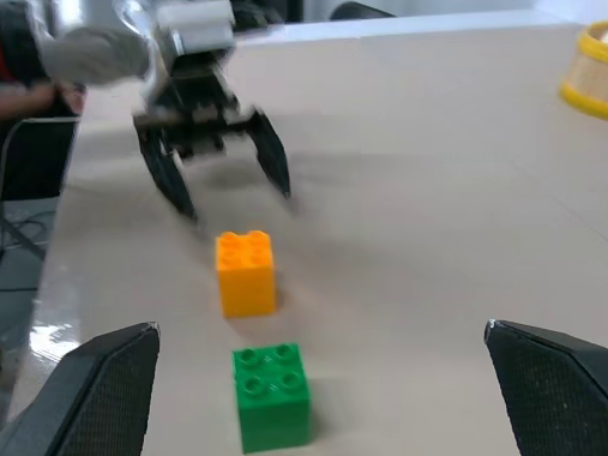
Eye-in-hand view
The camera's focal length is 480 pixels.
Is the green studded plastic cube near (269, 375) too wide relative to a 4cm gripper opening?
no
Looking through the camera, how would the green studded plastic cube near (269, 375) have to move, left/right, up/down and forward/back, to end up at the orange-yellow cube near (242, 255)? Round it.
2cm to the left, 5cm up, 6cm forward
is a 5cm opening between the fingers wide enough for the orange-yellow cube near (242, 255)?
yes
